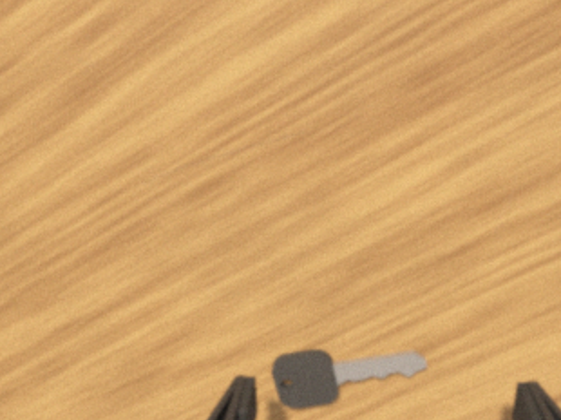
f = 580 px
Operator: Farther one, the key at pixel (326, 373) or the surface at (538, 105)?
Robot: key at pixel (326, 373)
Operator: From this vantage point, how far off is the surface at (520, 113)? Report lengths in cm.
Robot: 14.1
Operator: Where along the depth axis is the surface at (266, 408), counting from the camera? Report lengths in cm.
Robot: 18.2
Operator: If you measured from the camera, would the surface at (268, 105) or the surface at (69, 353) be closer?
Robot: surface at (268, 105)
